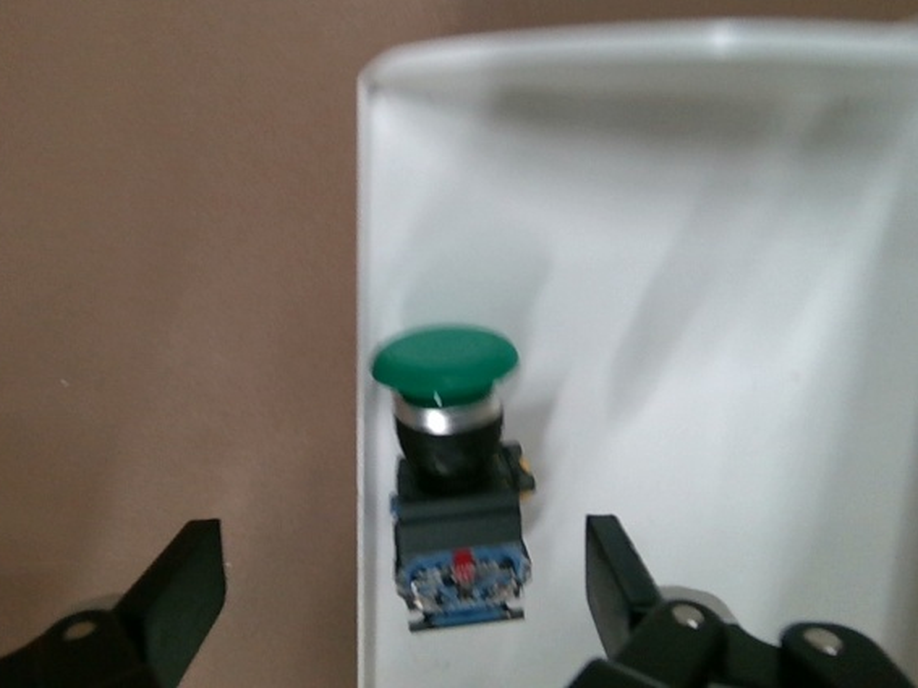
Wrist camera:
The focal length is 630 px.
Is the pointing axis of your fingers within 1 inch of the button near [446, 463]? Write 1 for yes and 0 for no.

1

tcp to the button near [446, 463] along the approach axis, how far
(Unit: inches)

2 inches

